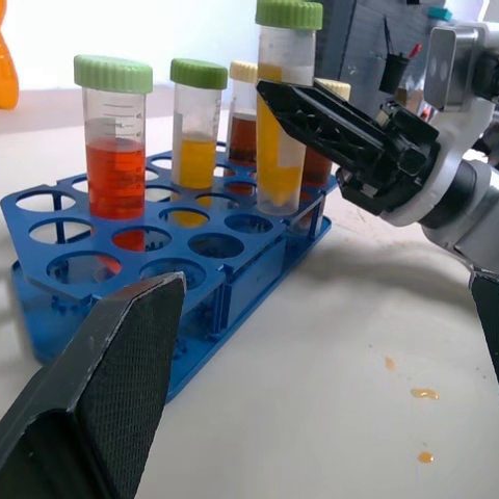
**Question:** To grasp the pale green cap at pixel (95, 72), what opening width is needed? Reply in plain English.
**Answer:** Edge to edge, the pale green cap at pixel (95, 72) spans 1.5 cm.

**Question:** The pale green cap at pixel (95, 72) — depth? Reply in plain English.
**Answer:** From where the picture was taken, the pale green cap at pixel (95, 72) is about 18.3 cm away.

